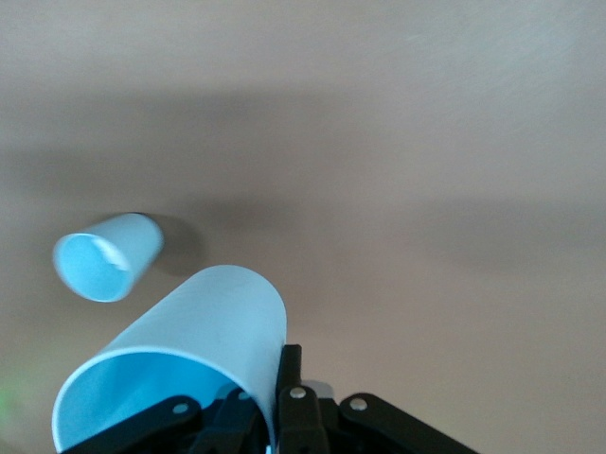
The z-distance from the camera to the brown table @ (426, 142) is 340 millimeters.
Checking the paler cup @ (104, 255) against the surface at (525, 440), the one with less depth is the paler cup @ (104, 255).
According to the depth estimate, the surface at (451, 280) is 392 millimeters from the camera.
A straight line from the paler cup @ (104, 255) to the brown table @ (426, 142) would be 353 millimeters long.
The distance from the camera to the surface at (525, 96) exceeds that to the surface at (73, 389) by 189 millimeters.
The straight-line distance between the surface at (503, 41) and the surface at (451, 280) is 230 millimeters.
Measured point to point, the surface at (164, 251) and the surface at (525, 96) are 404 millimeters apart.
